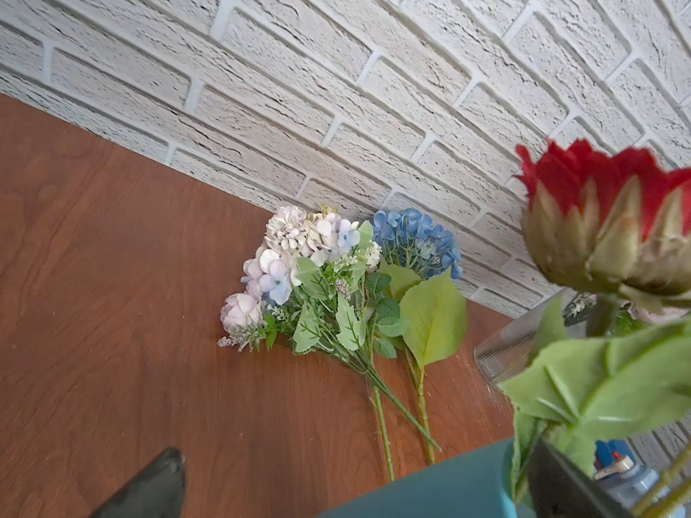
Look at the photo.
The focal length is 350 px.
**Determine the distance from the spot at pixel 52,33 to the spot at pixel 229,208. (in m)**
Around 0.247 m.

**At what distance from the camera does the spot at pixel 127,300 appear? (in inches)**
I'd say 12.9 in.

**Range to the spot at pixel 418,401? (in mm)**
About 426 mm.

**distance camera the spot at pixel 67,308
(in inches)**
Somewhere near 11.7 in.

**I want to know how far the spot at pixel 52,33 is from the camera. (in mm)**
I'd say 394 mm.

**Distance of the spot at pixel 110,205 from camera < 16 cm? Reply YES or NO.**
NO.

